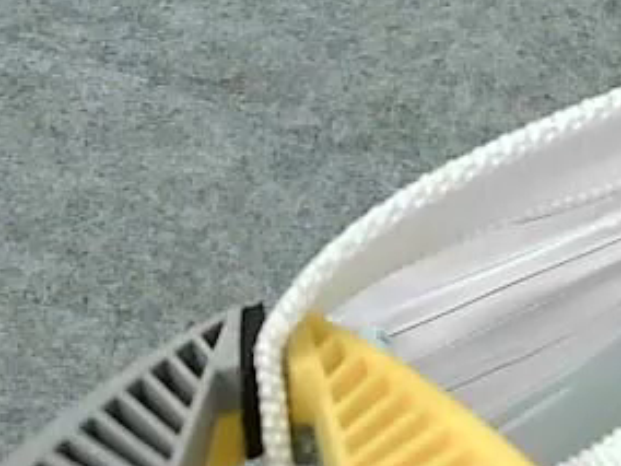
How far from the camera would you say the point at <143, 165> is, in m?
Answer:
0.348 meters
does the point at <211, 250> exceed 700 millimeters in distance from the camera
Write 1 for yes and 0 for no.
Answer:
0
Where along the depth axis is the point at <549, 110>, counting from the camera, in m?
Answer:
0.360 meters
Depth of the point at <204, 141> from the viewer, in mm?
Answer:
352 millimeters
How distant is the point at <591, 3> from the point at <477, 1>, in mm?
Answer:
44 millimeters
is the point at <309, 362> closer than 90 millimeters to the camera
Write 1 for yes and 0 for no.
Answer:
0
